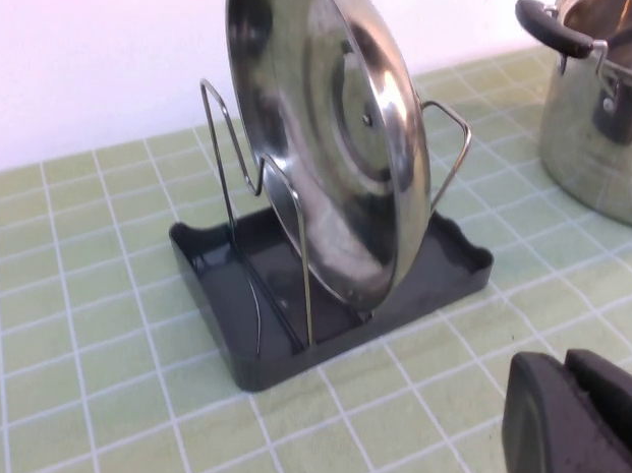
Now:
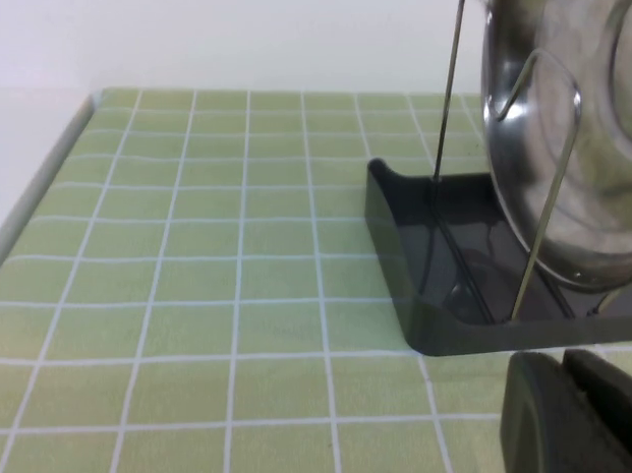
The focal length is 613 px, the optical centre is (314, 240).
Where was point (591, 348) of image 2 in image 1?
[377, 341]
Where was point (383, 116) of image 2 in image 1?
[176, 158]
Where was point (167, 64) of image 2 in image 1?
out of view
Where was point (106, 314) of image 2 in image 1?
out of view
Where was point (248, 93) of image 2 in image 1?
[41, 165]
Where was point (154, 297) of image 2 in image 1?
[7, 419]
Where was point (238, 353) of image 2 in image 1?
[97, 448]
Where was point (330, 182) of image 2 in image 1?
[142, 245]
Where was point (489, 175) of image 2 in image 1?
[273, 209]
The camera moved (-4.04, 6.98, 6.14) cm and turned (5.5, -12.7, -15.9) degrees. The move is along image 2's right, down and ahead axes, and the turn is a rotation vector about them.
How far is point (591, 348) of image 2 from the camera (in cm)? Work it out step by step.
Match in image 1: (377, 341)
Lens distortion: small
Corrected for the turn = (377, 341) rotated by (-5.5, 12.7, 15.9) degrees = (480, 442)
Disparity in x = 480 - 591 = -111 px
Pixels from centre = 480 - 314 = 166 px
Depth = (focal length * move right - pixels from centre * move ahead) / disparity = (613 * (-4.04) - 166 * 6.14) / (-111) = (-2476.52 - 1019.24) / (-111) = -3495.76 / (-111) = 31.5 cm
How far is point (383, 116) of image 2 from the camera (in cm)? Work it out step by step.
Match in image 1: (176, 158)
Lens distortion: small
Corrected for the turn = (176, 158) rotated by (-5.5, 12.7, 15.9) degrees = (332, 203)
Disparity in y = 203 - 116 = 87 px
Pixels from centre = 203 - 240 = -37 px
Depth = (focal length * move down - pixels from centre * move ahead) / disparity = (613 * 6.98 - (-37) * 6.14) / 87 = (4278.74 - (-227.18)) / 87 = 4505.92 / 87 = 51.8 cm
